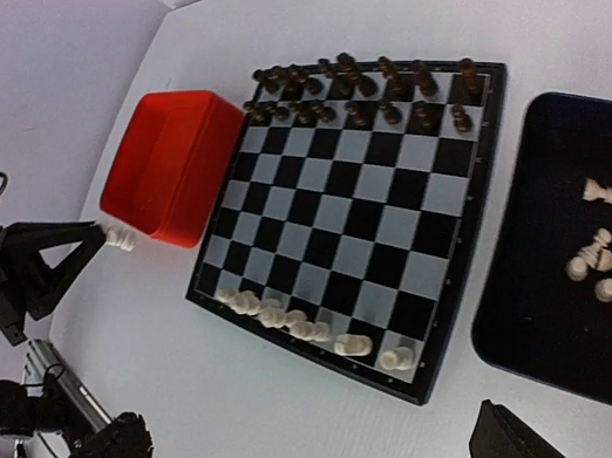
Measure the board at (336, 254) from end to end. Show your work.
Actual size ~ 26.0 cm
Opposite edges: (305, 356), (390, 83)
Apparent size = sqrt((390 - 305)**2 + (356 - 83)**2) = 286 px
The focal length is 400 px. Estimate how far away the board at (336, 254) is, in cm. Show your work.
Distance from the camera = focal length * actual size / apparent size = 400 * 26.0 / 286 = 36.4 cm
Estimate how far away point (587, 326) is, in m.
0.229
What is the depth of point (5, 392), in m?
0.438
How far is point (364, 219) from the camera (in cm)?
33.8
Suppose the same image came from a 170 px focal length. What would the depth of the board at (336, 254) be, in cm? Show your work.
Distance from the camera = focal length * actual size / apparent size = 170 * 26.0 / 286 = 15.5 cm
